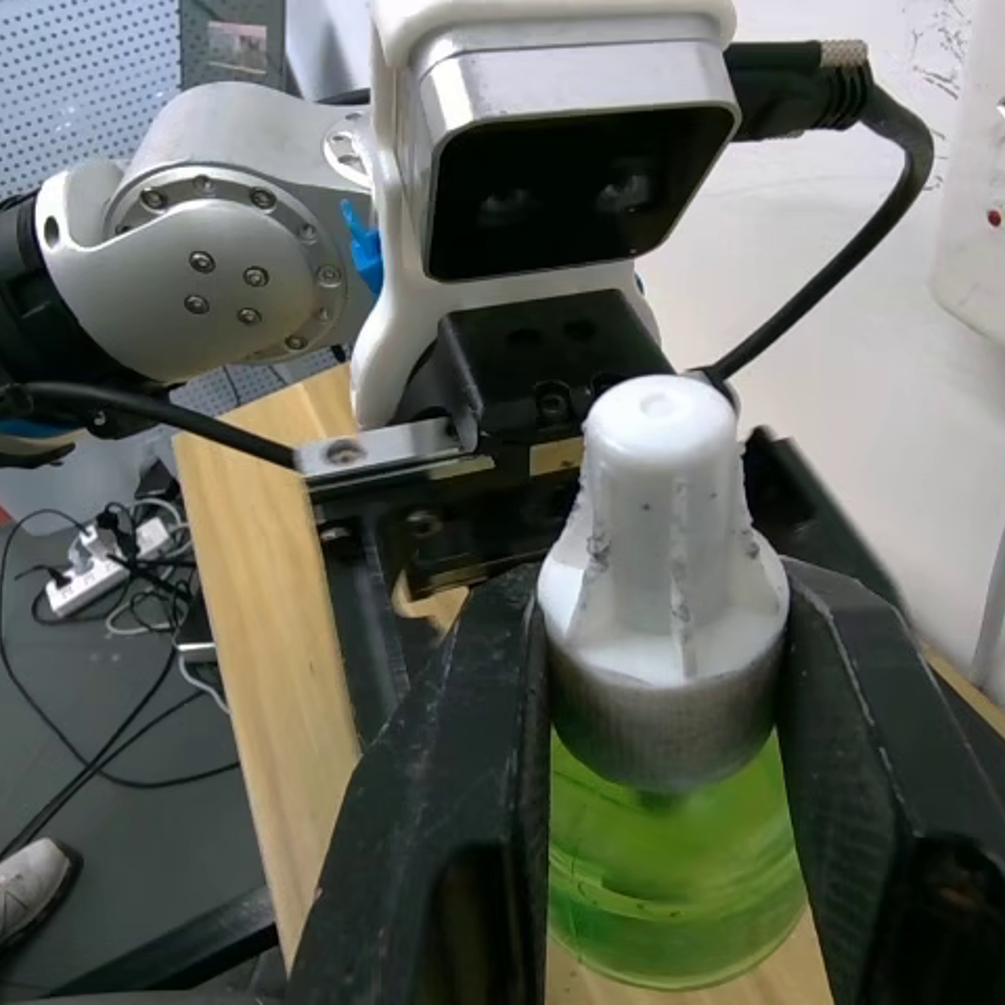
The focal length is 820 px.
**Please work out how wide the white cap is.**
About 25 mm

**The white cap — real length?**
About 44 mm

**Find the distance between the white cap and the camera.**
About 77 mm

